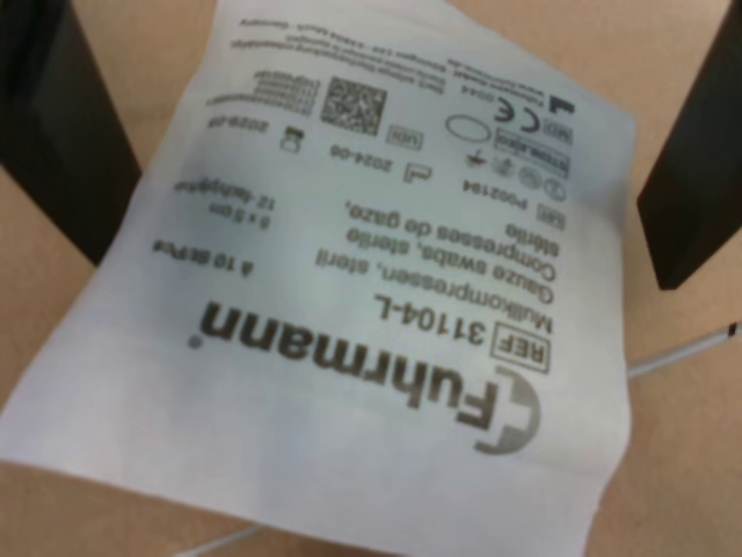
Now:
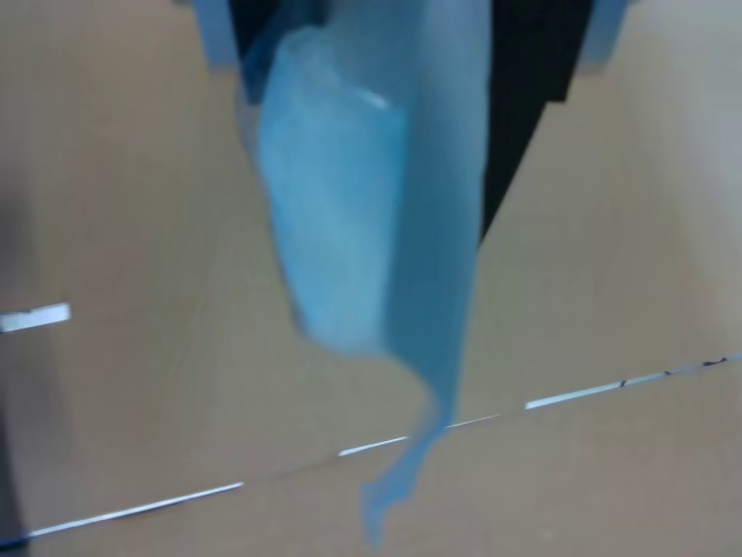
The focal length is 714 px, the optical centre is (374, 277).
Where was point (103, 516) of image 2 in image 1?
out of view
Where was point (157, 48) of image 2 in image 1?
out of view
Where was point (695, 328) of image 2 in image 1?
out of view
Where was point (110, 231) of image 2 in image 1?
out of view
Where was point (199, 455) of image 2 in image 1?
out of view
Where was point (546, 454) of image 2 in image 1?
[658, 510]
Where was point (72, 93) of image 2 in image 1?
out of view
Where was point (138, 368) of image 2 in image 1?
out of view
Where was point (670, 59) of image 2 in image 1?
out of view
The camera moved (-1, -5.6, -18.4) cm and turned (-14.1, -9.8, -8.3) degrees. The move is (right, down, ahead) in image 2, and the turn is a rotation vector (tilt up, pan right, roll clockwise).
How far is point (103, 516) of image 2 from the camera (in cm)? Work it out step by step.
In image 1: out of view, so can't triangulate
Estimated depth ≈ 27.1 cm
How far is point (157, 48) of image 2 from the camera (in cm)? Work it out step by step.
In image 1: out of view, so can't triangulate
Estimated depth ≈ 31.9 cm
